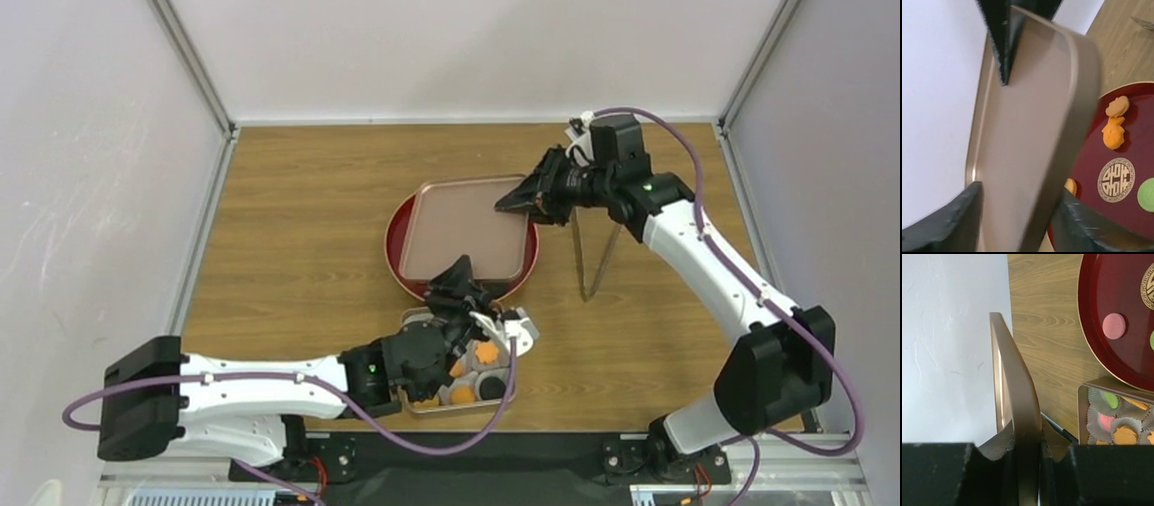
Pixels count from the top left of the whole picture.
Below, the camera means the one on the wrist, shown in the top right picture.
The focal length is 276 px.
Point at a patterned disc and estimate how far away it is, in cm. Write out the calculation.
Position in the image: (1116, 180)
Endpoints: (1116, 158), (1116, 202)
Size in pixels = 202 - 158 = 44 px
Actual size: about 7.0 cm
Depth = focal length * actual size / size in pixels = 276 * 7.0 / 44 = 43.9 cm
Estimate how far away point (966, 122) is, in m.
0.679
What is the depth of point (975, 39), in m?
0.607
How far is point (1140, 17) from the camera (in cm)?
50.6
